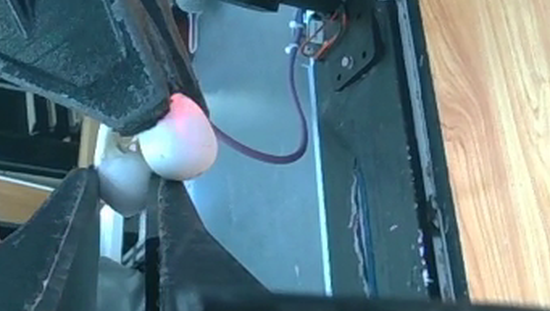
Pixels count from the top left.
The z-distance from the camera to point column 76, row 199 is 115 mm.
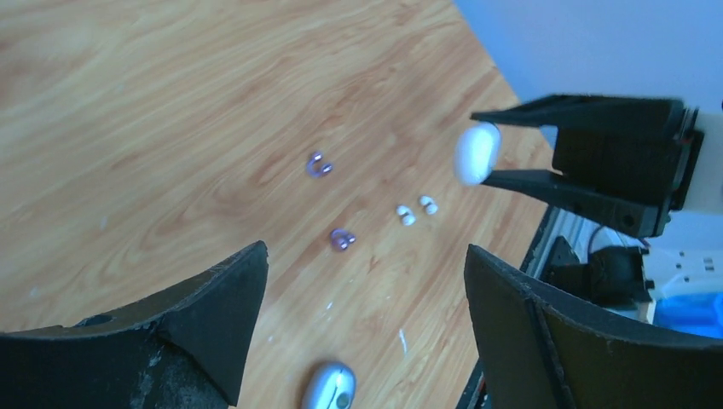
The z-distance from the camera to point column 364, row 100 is 501 mm.
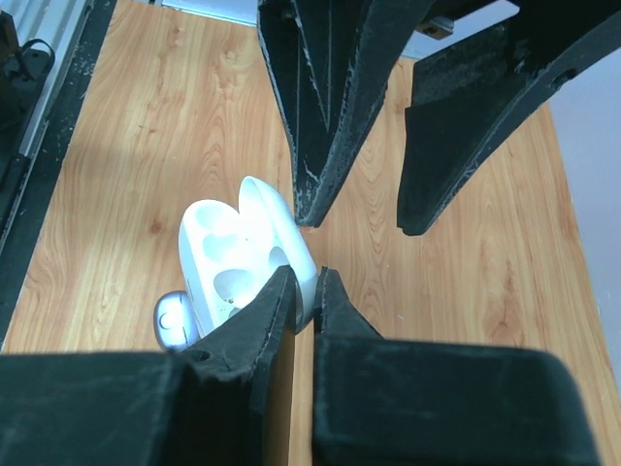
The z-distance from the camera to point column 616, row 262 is 547 mm.
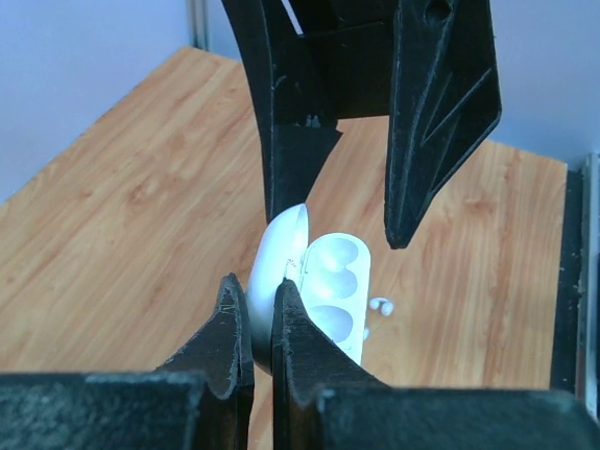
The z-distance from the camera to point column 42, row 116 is 596 mm.
